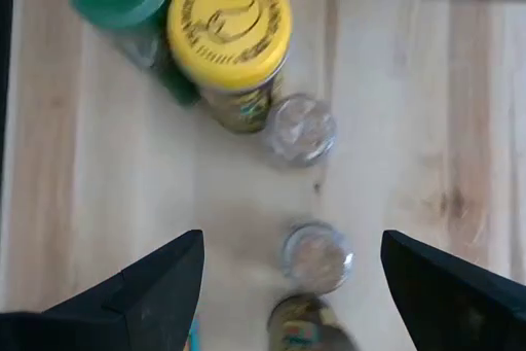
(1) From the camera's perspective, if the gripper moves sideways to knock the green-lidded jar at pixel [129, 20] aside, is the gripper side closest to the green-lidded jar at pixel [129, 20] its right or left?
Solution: left
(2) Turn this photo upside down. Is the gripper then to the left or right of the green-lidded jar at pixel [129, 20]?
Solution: left
